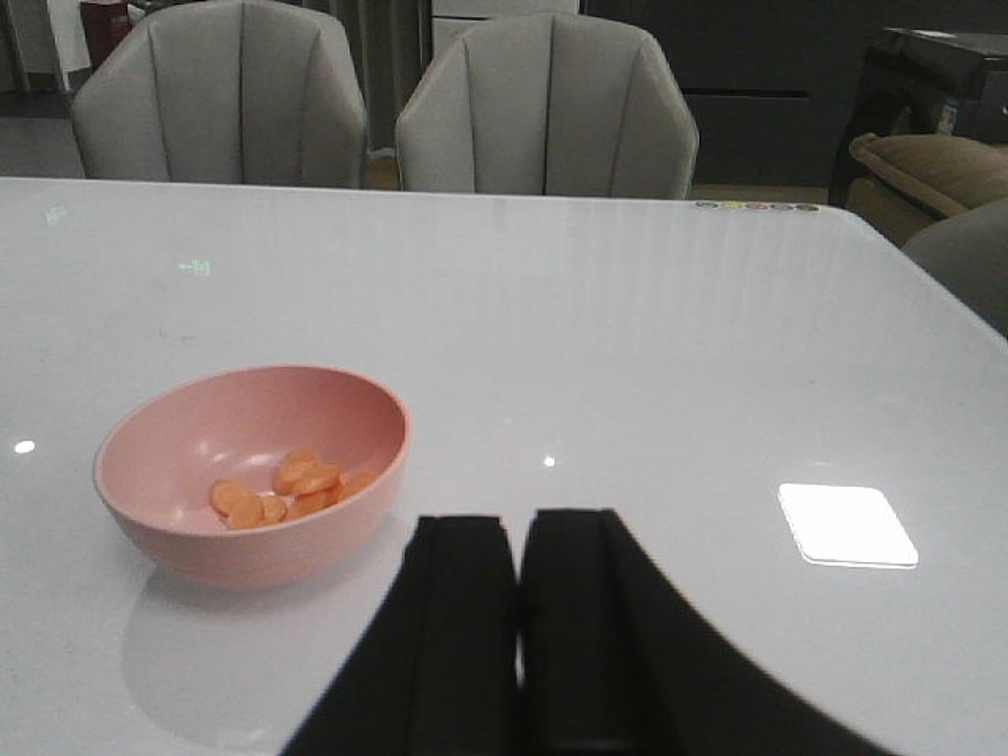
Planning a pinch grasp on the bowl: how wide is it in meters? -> 0.126 meters
